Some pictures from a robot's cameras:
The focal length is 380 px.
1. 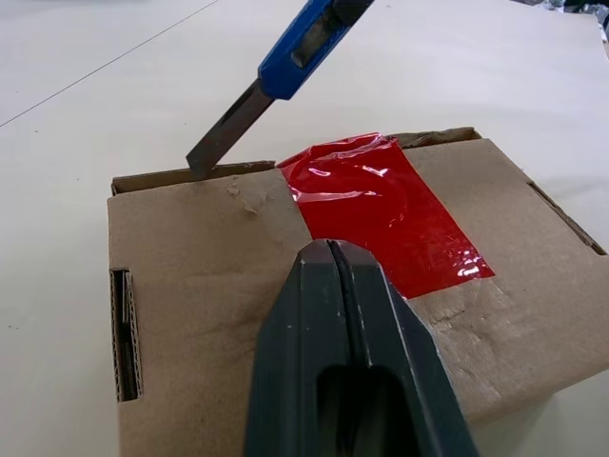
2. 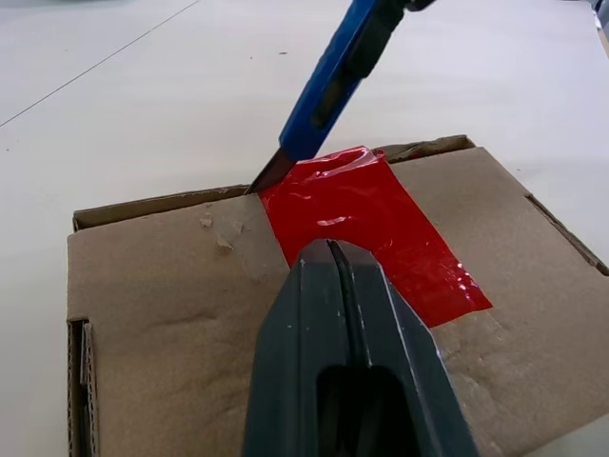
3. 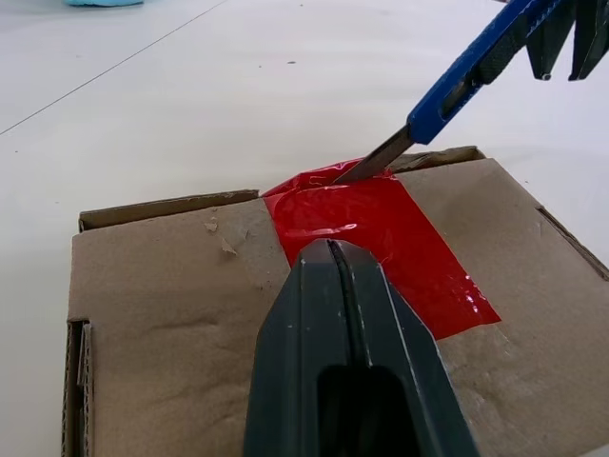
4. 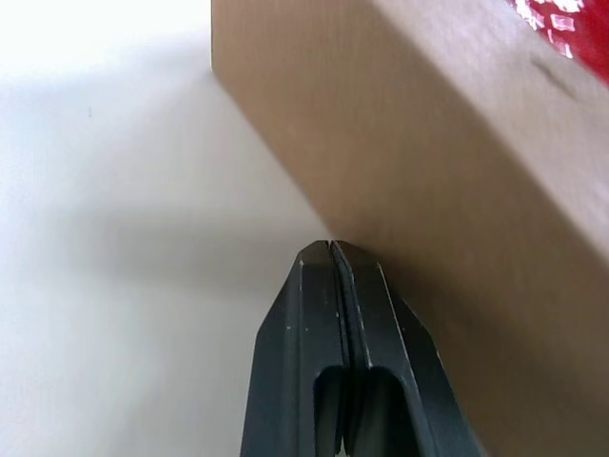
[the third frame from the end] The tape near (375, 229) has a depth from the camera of 113 millimeters.
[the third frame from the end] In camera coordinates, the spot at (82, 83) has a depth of 251 millimeters.
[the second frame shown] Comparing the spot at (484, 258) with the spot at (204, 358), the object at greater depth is the spot at (484, 258).
